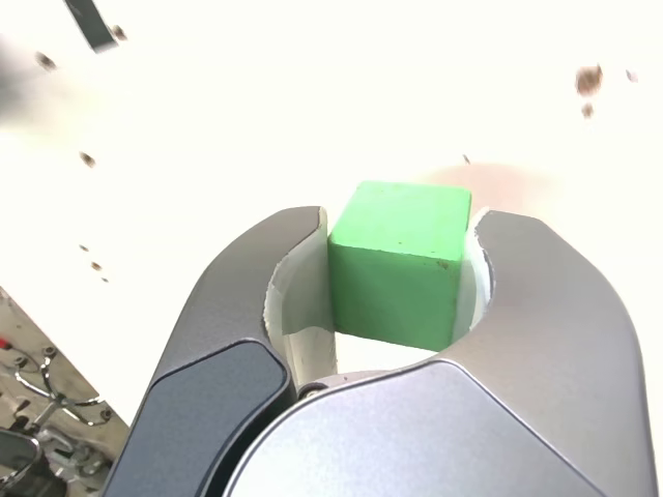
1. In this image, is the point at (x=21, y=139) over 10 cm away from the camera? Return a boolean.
True
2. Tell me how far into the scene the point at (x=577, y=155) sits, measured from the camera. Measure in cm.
21.0 cm
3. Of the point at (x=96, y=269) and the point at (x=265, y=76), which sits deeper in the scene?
The point at (x=96, y=269)
